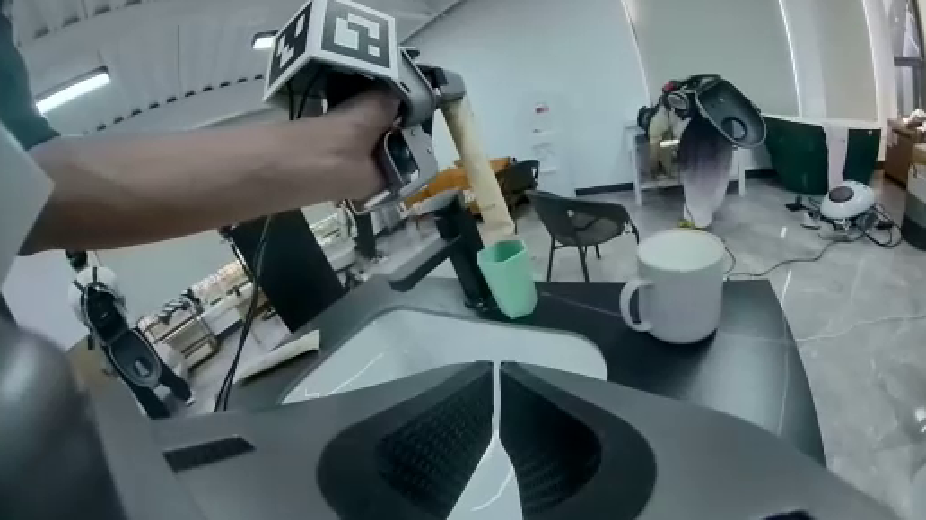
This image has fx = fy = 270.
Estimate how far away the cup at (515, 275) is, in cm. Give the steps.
Real span ≈ 5.9 cm
Endpoints: (490, 287), (532, 268)
Span in pixels = √((532 − 490)² + (287 − 268)²) = 46 px
Depth = focal length × real span ÷ span in pixels = 270 × 5.9 ÷ 46 = 34.6 cm
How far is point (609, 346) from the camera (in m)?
0.272
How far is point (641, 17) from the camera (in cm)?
209.1
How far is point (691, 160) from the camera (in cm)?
150.2
